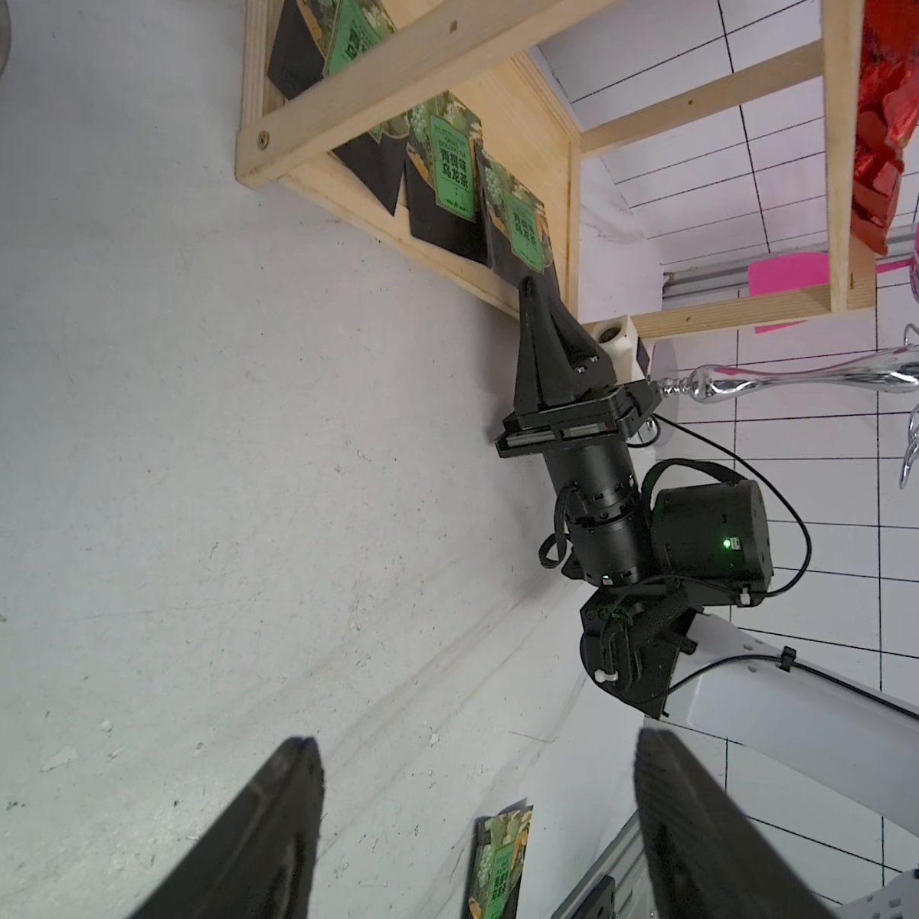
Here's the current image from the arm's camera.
- left or right of the jaws: the pinched sachet at pixel (523, 222)
= right
- What's the along-axis gap between the gripper tips and the pinched sachet at pixel (523, 222), in millimeters? Number only.
= 347
- Along the gripper's own up/down axis, how far is the pinched sachet at pixel (523, 222) from the gripper's pointing line, in millimeters? Number only. Use signs: + is down.
= -64
